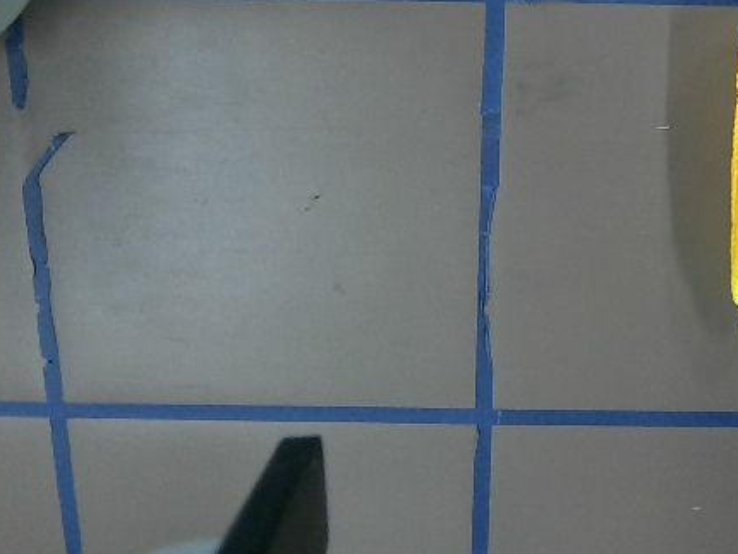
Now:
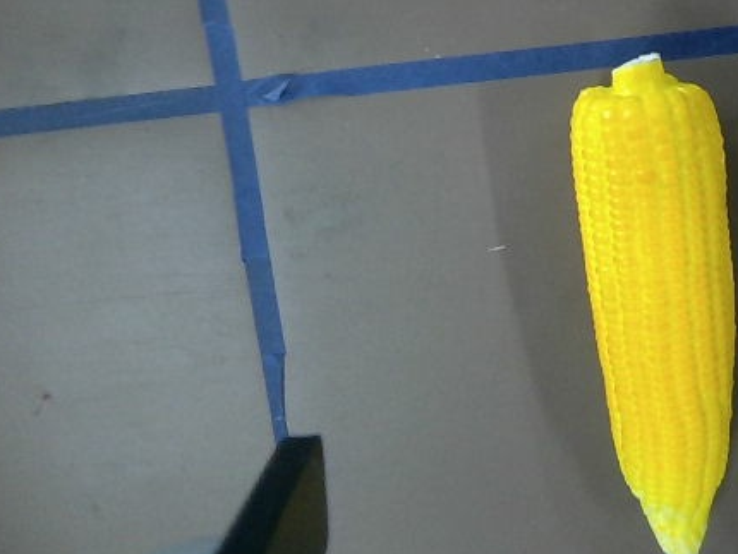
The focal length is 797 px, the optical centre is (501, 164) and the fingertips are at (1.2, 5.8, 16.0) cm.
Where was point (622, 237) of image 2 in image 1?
out of view
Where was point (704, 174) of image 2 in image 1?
out of view
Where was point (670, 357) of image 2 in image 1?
out of view
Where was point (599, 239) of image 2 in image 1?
out of view
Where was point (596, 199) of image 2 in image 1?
out of view
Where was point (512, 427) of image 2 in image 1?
[651, 258]
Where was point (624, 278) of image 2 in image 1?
out of view
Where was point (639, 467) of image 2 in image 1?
out of view
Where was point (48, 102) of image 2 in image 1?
out of view
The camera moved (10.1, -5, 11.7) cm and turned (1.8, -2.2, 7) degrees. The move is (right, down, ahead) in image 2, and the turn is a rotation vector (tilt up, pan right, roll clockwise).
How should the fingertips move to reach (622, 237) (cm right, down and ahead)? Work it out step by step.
Match in image 1: out of view, so can't triangulate
Depth ≈ 25.3 cm
Right of the camera = (x − centre x) × depth ÷ focal length = (622 − 501) × 25.3 ÷ 797 = 3.8 cm
Down from the camera = (y − centre y) × depth ÷ focal length = (237 − 164) × 25.3 ÷ 797 = 2.3 cm
From the fingertips = (right, down, depth) − fingertips = (3.8, 2.3, 25.3) − (1.2, 5.8, 16.0) = (2.6, -3.5, 9.3) cm
If I closed now, would that point be between the fingertips? no
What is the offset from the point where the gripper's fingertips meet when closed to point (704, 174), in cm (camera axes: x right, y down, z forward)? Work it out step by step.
Match in image 1: out of view, so can't triangulate
Depth ≈ 25.1 cm
Right of the camera = (x − centre x) × depth ÷ focal length = (704 − 501) × 25.1 ÷ 797 = 6.4 cm
Down from the camera = (y − centre y) × depth ÷ focal length = (174 − 164) × 25.1 ÷ 797 = 0.3 cm
From the fingertips = (right, down, depth) − fingertips = (6.4, 0.3, 25.1) − (1.2, 5.8, 16.0) = (5.2, -5.5, 9.1) cm
If I closed now, would that point be between the fingertips? no
